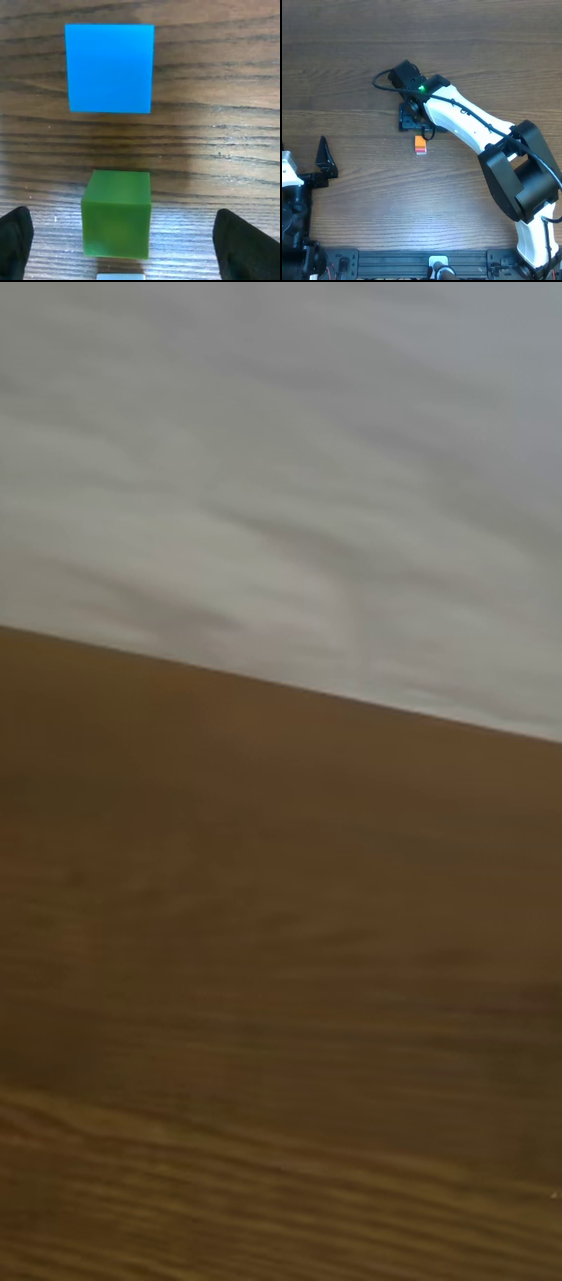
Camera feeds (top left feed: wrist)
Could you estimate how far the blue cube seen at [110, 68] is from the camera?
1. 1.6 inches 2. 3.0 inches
2
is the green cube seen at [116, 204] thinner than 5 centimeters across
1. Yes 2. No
1
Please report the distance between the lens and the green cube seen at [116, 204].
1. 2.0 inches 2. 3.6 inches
2
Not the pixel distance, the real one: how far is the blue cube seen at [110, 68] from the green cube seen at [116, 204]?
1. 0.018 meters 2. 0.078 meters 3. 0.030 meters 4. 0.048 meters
4
